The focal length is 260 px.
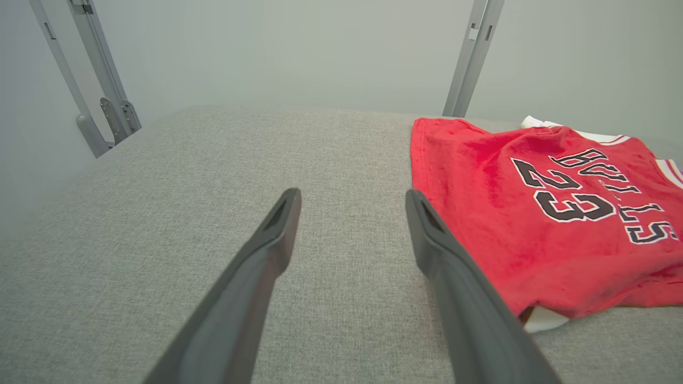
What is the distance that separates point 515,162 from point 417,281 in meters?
0.21

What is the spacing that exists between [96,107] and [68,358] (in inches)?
34.23

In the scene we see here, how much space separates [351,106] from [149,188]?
613 millimetres

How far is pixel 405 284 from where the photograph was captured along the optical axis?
197 millimetres

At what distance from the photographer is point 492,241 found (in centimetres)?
21.5

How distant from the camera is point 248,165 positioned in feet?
0.99

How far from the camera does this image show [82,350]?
154 millimetres

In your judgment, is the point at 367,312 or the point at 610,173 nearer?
the point at 367,312

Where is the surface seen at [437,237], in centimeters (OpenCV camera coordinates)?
(3.0, 1.7, 8.0)

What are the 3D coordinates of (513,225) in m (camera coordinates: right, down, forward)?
(0.157, 0.039, 0.233)

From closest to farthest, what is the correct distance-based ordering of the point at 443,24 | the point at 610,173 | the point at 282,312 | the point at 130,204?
the point at 282,312 → the point at 130,204 → the point at 610,173 → the point at 443,24

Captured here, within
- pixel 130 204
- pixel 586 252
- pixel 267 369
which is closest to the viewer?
pixel 267 369

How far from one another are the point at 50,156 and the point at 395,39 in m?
0.90

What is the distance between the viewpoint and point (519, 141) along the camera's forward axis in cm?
32.2

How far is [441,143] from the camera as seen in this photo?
0.33 meters

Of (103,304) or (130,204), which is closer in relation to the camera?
(103,304)

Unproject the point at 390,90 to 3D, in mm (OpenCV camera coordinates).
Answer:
(143, -268, 752)

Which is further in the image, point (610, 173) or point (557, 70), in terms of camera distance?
point (557, 70)

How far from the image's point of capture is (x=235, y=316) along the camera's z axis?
61mm

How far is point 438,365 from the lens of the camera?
0.529ft

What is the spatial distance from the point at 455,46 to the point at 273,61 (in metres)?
0.49

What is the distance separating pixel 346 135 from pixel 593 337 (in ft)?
1.04

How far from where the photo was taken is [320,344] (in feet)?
0.55
